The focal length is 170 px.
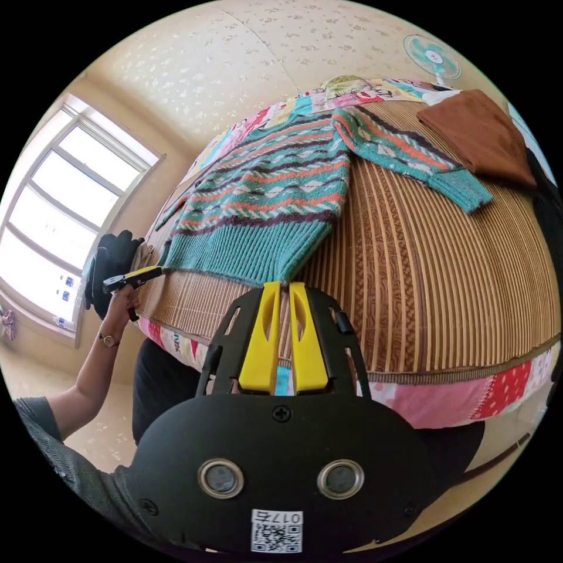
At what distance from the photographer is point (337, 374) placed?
0.06m

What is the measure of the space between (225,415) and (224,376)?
0.02m

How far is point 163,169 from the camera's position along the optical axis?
1149mm

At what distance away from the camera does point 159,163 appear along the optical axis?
3.582 feet

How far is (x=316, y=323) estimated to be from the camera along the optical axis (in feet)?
0.28

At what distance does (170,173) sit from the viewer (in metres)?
1.22

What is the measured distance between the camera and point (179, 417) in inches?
1.59

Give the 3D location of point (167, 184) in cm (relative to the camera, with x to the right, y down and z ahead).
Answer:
(-112.1, -102.1, 123.2)

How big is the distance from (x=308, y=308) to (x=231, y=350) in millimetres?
48

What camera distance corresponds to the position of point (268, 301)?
101 millimetres

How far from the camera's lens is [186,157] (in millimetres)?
1273

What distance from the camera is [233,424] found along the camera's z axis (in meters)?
0.04

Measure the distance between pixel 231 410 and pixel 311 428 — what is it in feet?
0.09

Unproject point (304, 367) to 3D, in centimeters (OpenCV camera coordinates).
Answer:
(1.0, 3.4, 6.6)

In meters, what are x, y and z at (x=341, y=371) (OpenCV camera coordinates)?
(0.026, 0.036, 0.063)

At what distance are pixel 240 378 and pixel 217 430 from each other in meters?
0.02

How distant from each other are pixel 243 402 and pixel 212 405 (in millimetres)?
11

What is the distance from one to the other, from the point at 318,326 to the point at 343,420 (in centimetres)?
4.8
